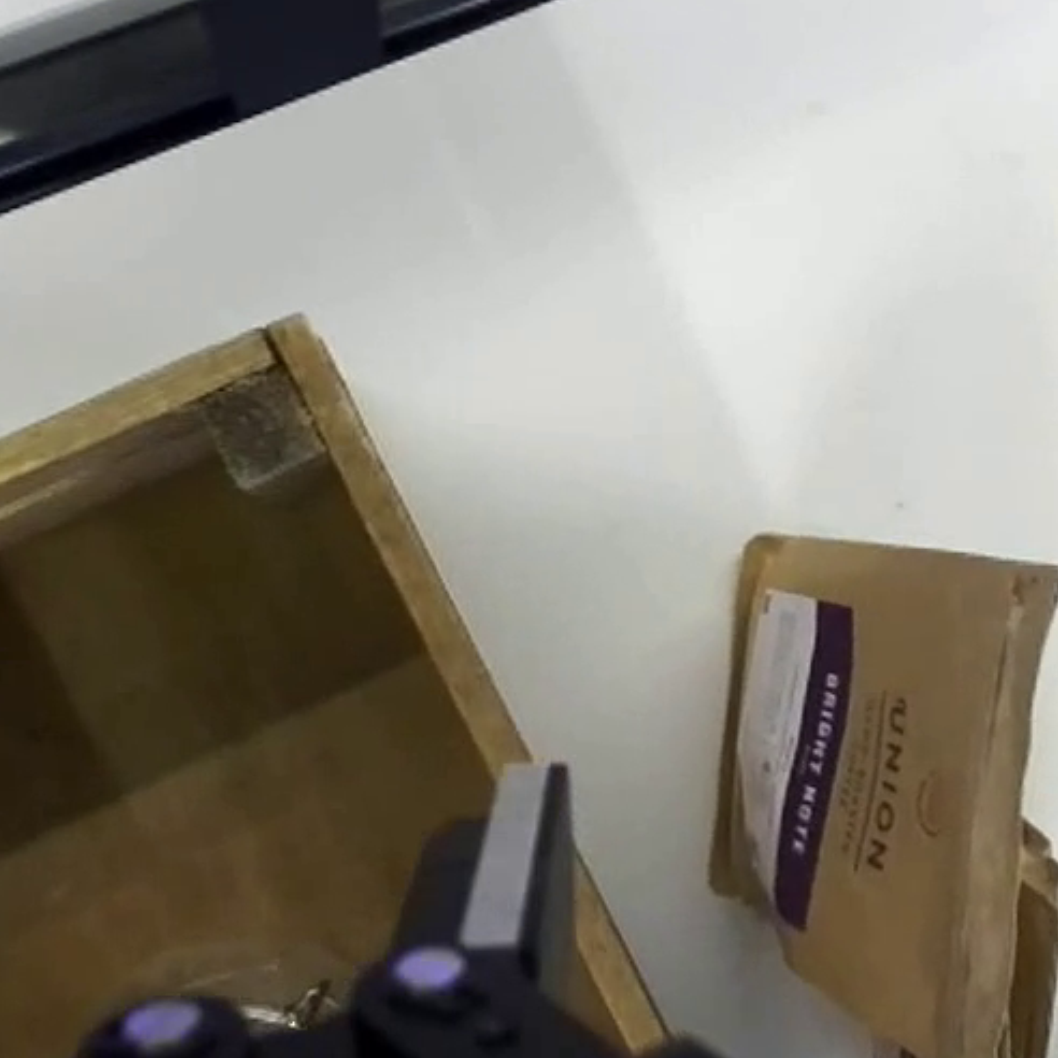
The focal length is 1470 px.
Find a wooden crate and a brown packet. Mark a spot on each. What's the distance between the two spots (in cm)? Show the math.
Wooden crate: at (22, 755), depth ~ 46.5 cm
Brown packet: at (882, 631), depth ~ 39.8 cm
Difference across the image ~ 26.5 cm
Depth difference = 46.5 - 39.8 = 6.7 cm
Straight-line distance = sqrt(difference across the image**2 + depth difference**2) = sqrt(26.5**2 + 6.7**2) = 27.3 cm
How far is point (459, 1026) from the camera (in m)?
0.107
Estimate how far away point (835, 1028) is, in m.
0.524
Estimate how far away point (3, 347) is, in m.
0.459
